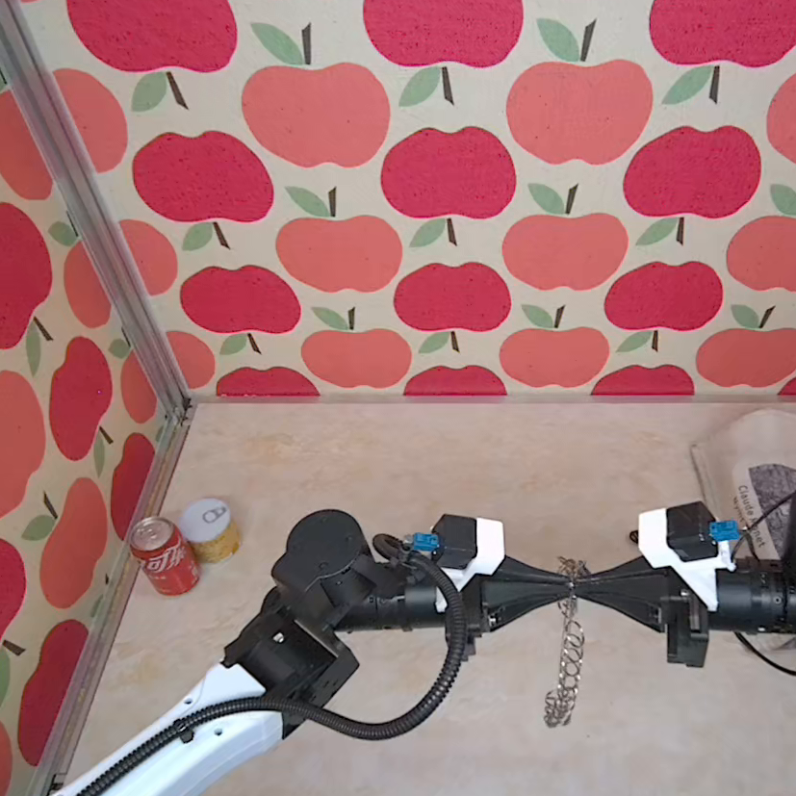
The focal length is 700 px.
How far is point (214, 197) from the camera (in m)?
1.008
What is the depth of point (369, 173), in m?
0.980
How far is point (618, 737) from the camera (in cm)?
86.9
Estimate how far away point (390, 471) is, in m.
1.152
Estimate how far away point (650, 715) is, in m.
0.891
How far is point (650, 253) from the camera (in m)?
1.074
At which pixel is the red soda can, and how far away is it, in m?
(169, 561), 0.931 m
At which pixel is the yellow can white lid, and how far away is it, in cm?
(208, 524), 101.2 cm
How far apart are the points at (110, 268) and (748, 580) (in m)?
0.997
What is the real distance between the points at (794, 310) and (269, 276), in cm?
84.3
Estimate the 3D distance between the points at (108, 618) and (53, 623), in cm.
11.3
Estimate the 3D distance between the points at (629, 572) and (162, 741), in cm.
35.4
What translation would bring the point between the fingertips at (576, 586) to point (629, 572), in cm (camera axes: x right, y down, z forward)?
3.7, -1.6, -2.7
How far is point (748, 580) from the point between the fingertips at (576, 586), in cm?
13.2
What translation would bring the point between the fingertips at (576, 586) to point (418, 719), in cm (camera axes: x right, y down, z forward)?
-11.5, 4.8, -17.0
